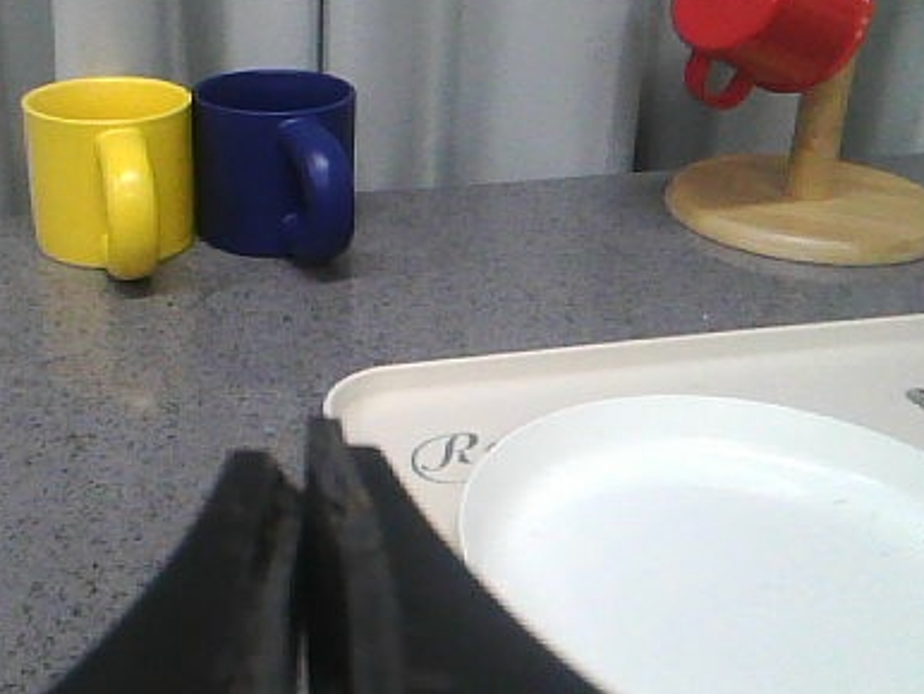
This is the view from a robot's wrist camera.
Is the yellow mug located at x=108, y=137 less than 8.1 inches wide? Answer yes or no.
Yes
When the wooden stand located at x=805, y=204 is moved to the yellow mug located at x=108, y=137, does it go right or left in the photo?
Left
With the plate located at x=827, y=609 as the goal, is the required motion of the yellow mug located at x=108, y=137 to the left or to the right in the image?
Right
Starting at the yellow mug located at x=108, y=137 in the picture, would you move down or up to reach the red mug located at x=771, y=5?
Up
the spot where the wooden stand located at x=805, y=204 is: what camera-relative move (left/right, up/down, forward/back) gets the tray located at x=432, y=417 there? (in inches) A rough figure will do.
Right 9 inches / up 4 inches / forward 7 inches
From the camera's view, to reach the red mug located at x=771, y=5, which way must the tray located at x=432, y=417 travel horizontally?
Right
Is the plate located at x=827, y=609 at a larger or smaller distance from the camera than the yellow mug located at x=108, y=137? Say farther or closer.
Closer
